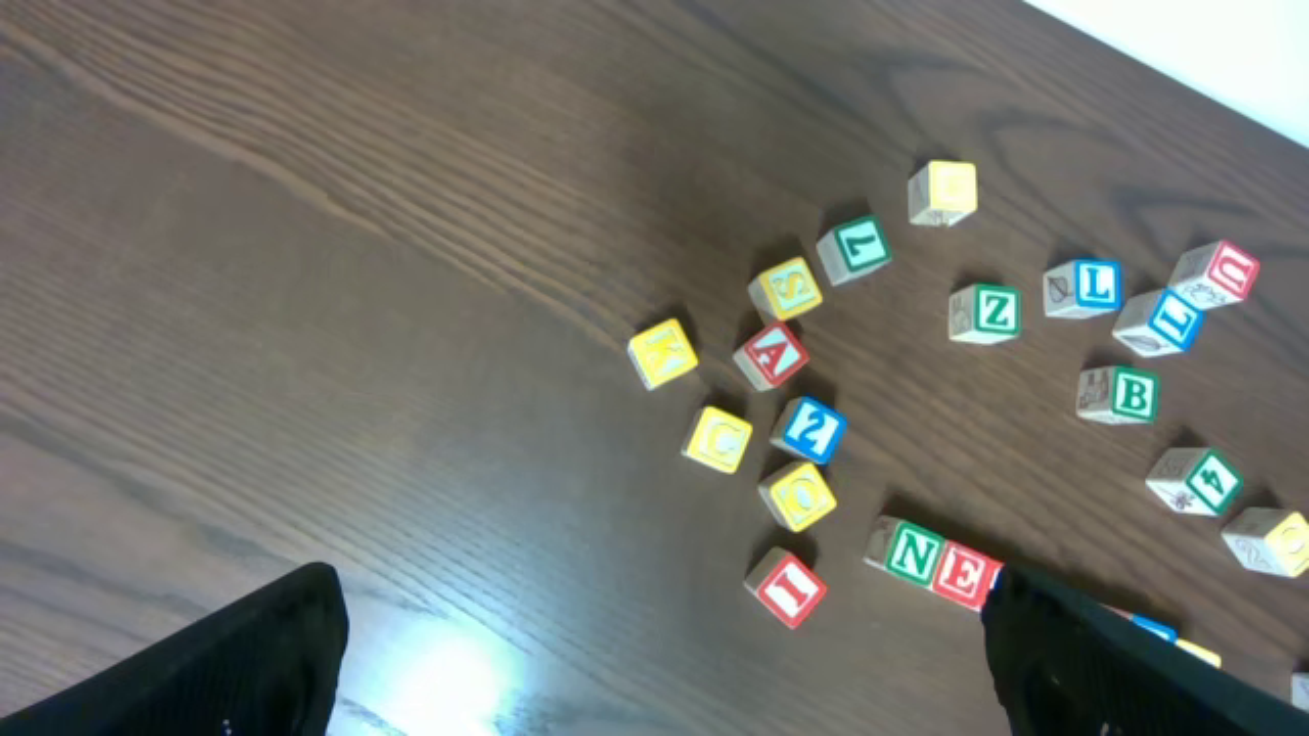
How wide do my fingers need to spread to hold the blue-lettered cube at (806, 430)?
about 35 millimeters
need width of the yellow cube at (720, 430)
about 32 millimeters
For the log: distance between the blue-lettered cube at (806, 430) and the yellow cube at (720, 430)?
about 50 millimeters
